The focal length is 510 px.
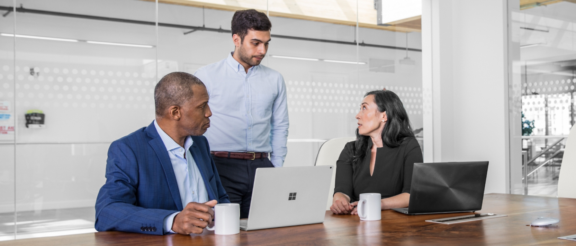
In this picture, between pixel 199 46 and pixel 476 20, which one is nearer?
pixel 199 46

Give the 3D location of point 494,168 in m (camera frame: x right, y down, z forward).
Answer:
(2.24, 0.49, 5.52)

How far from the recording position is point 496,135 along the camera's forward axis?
216 inches

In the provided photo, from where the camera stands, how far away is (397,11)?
5.84 metres

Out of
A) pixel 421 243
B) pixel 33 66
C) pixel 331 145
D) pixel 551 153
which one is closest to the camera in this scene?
pixel 421 243

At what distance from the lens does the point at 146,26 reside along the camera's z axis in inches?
174

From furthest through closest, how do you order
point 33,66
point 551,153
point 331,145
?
point 551,153, point 33,66, point 331,145

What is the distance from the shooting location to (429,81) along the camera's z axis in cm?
599

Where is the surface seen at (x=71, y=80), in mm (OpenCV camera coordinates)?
(-1773, -351, 4160)

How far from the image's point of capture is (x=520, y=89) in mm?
5305

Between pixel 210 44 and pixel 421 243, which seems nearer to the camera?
pixel 421 243

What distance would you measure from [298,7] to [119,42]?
177 cm

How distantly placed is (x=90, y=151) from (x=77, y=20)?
1.09m

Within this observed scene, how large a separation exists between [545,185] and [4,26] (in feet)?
17.0

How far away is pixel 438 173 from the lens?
190cm

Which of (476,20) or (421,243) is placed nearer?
(421,243)

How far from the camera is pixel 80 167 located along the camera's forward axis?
4.25m

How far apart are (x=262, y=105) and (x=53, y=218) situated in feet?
7.67

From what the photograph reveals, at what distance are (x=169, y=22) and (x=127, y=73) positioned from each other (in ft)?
1.90

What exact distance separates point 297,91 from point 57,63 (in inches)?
86.4

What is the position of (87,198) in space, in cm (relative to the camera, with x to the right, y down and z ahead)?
(-170, 64, 431)

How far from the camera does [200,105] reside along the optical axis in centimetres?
190

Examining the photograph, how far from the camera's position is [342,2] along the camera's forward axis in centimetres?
540
